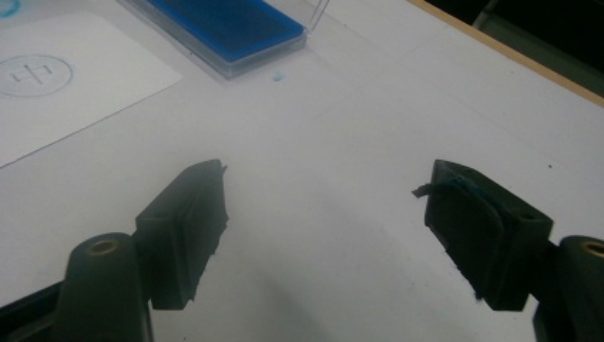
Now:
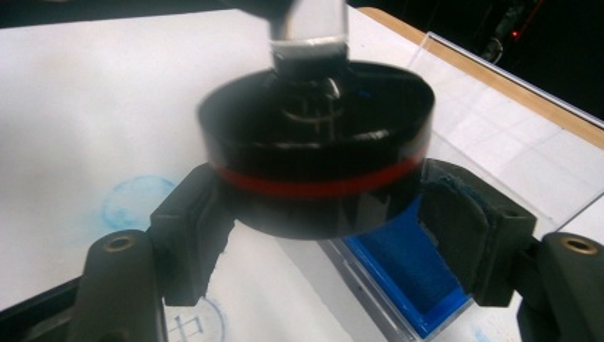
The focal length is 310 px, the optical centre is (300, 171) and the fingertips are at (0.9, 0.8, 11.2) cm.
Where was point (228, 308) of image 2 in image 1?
[75, 61]
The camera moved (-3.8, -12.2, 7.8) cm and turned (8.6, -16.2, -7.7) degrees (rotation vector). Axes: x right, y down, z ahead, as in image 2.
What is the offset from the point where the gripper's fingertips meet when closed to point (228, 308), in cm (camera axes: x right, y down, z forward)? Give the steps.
Match in image 1: (75, 61)
Lens distortion: small
Corrected for the turn = (75, 61) rotated by (-8.6, 16.2, 7.7) degrees = (205, 103)
Disparity in y = 103 - 308 = -205 px
Pixels from centre = 103 - 171 = -68 px
Depth = (focal length * move down - pixels from centre * move ahead) / disparity = (310 * (-12.2) - (-68) * 7.8) / (-205) = (-3782 - (-530.4)) / (-205) = -3251.6 / (-205) = 15.9 cm
Right of the camera = (x - centre x) * depth / focal length = (228 - 300) * 15.9 / 310 = -3.7 cm
Down from the camera = (y - centre y) * depth / focal length = (308 - 171) * 15.9 / 310 = 7.0 cm
Offset = (right, down, depth) - fingertips = (-3.7, 7.0, 15.9) - (0.9, 0.8, 11.2) = (-4.6, 6.2, 4.7) cm
Is that point where the fingertips would close? no
